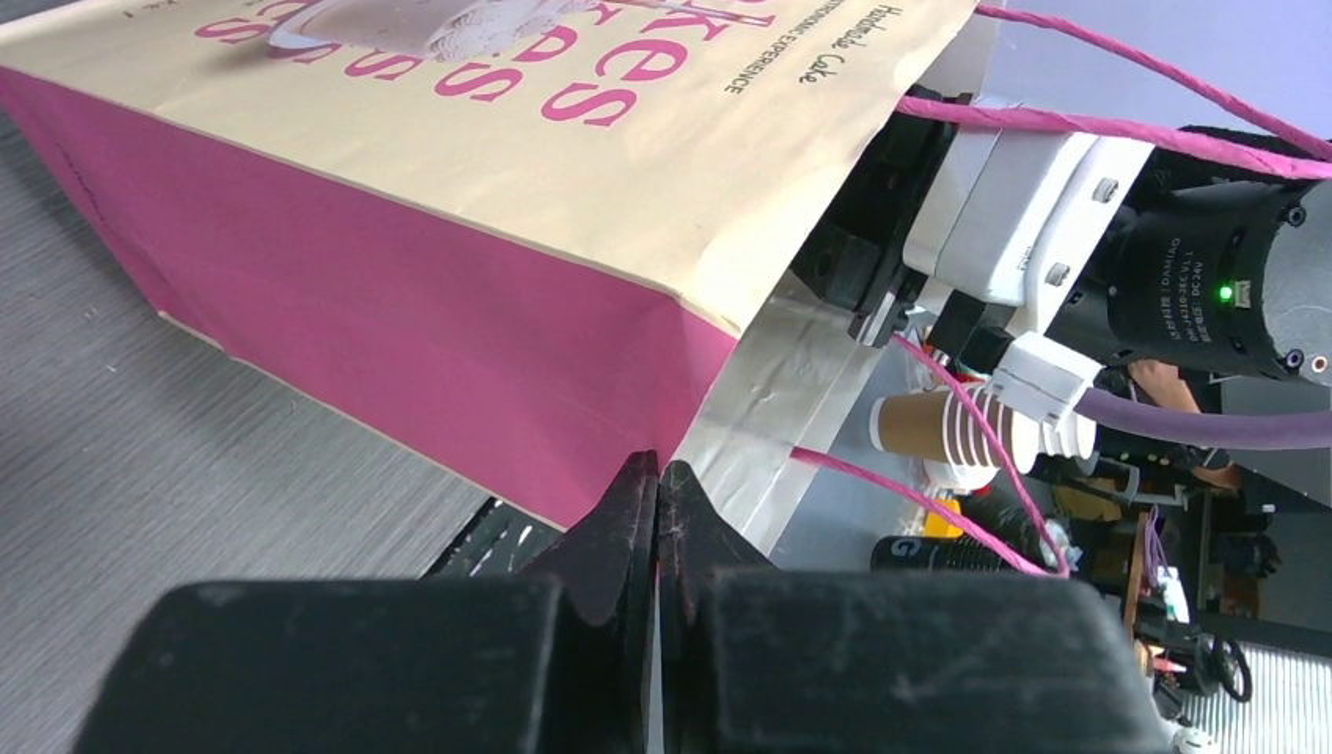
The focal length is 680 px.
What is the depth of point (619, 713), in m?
0.06
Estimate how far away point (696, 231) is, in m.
0.12
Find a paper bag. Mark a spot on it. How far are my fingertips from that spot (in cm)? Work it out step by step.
Where the fingertips would meet: pixel (654, 463), depth ≈ 14.9 cm
Paper bag: pixel (478, 239), depth ≈ 12.5 cm
Ahead = object depth − fingertip depth = 12.5 − 14.9 = -2.4 cm
Right of the fingertips ≈ -3.2 cm
Down from the fingertips ≈ -4.4 cm
Straight-line distance = √(ahead² + right² + down²) = √((-2.4)² + (-3.2)² + (-4.4)²) = 5.9 cm
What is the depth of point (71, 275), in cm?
26.2
